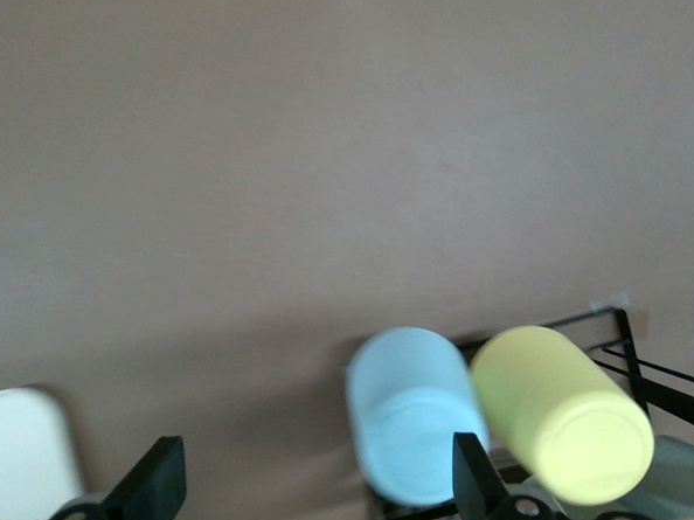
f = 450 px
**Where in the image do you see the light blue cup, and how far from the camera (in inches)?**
(411,411), 8 inches

